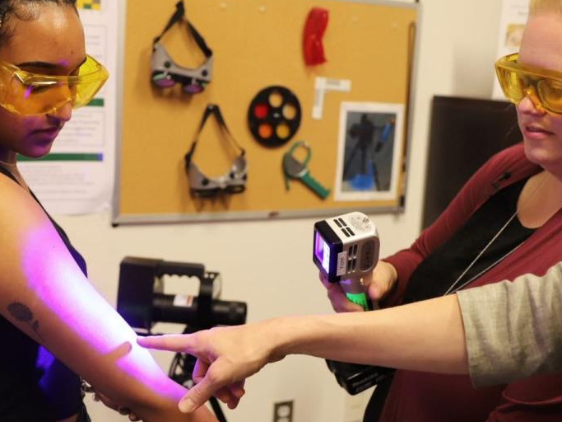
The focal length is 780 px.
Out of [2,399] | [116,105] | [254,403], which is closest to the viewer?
[2,399]

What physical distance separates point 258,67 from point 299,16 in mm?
239

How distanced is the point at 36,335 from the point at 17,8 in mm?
553

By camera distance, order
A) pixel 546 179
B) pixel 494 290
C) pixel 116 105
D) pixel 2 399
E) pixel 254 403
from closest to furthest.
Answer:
1. pixel 494 290
2. pixel 2 399
3. pixel 546 179
4. pixel 116 105
5. pixel 254 403

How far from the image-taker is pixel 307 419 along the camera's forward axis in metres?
3.08

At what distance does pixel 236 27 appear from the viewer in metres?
2.64

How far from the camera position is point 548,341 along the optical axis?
1053 mm

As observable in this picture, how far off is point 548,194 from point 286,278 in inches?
57.6

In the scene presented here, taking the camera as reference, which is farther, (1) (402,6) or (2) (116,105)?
(1) (402,6)

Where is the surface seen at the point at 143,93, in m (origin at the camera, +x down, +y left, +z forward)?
(-0.38, 0.44, 2.53)

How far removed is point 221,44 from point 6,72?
1361 mm

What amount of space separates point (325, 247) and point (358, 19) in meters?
1.49

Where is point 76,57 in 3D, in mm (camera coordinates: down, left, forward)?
(-274, 364, 1400)

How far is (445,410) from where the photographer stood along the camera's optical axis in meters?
1.45

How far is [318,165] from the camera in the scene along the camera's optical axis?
114 inches

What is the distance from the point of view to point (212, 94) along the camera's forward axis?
264cm

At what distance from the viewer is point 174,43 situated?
2535 millimetres

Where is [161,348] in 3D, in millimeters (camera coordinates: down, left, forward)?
(243, 211, 1388)

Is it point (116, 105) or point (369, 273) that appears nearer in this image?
point (369, 273)

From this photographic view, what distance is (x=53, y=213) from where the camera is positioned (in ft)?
8.13

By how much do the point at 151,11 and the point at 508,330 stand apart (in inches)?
69.7

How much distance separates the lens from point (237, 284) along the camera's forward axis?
111 inches

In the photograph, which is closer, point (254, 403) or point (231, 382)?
point (231, 382)
